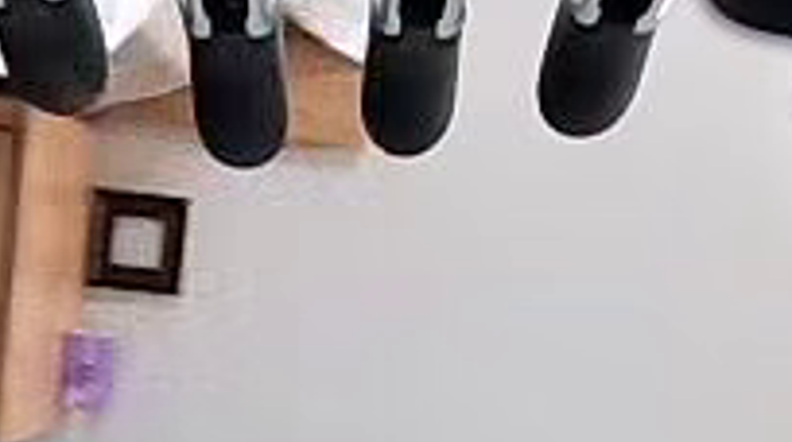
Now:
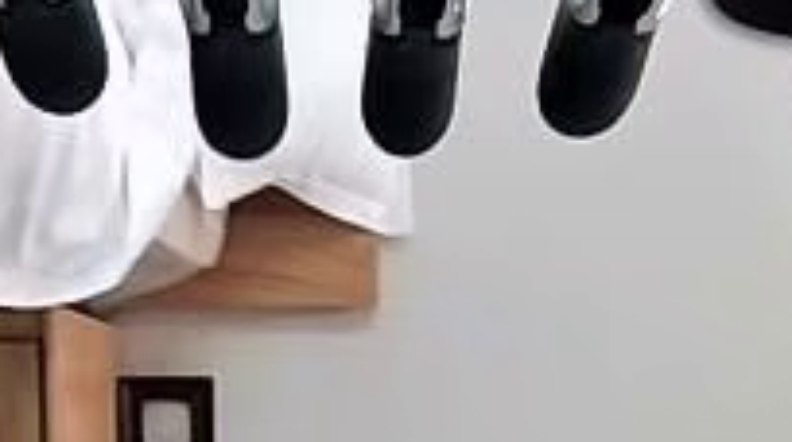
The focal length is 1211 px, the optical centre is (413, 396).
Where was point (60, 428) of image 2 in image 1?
[28, 227]
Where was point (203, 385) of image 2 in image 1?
[178, 207]
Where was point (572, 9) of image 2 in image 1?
on the gripper
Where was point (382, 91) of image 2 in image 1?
on the gripper
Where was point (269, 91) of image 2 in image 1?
on the gripper
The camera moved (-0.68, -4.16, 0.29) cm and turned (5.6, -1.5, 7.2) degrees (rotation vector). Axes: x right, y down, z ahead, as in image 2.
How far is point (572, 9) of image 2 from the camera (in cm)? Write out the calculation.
Same point in image 1: it moves with the camera, so can't triangulate
Depth: about 18.0 cm
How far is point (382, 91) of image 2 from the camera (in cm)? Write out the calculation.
Same point in image 1: it moves with the camera, so can't triangulate
Depth: about 19.2 cm
